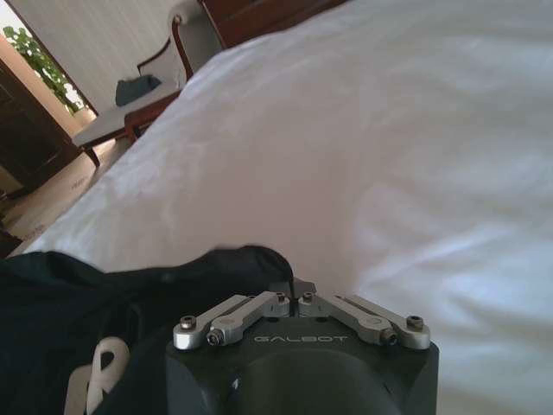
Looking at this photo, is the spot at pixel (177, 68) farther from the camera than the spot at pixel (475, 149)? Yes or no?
Yes.
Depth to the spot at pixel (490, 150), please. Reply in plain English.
Depth: 299 mm.
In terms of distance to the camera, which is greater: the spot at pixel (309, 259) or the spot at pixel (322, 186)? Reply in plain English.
The spot at pixel (322, 186) is farther.
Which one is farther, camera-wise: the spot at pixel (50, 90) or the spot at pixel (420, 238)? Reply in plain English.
The more distant is the spot at pixel (50, 90).
